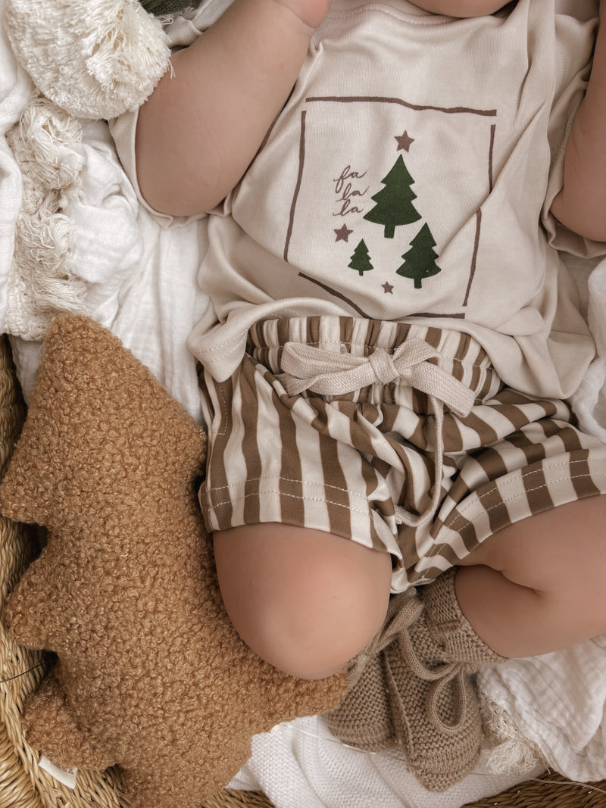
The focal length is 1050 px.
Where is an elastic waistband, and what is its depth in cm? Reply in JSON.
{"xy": [374, 339], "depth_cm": 58.9}
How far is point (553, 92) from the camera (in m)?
0.58
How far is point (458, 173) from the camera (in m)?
0.58
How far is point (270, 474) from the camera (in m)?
0.56
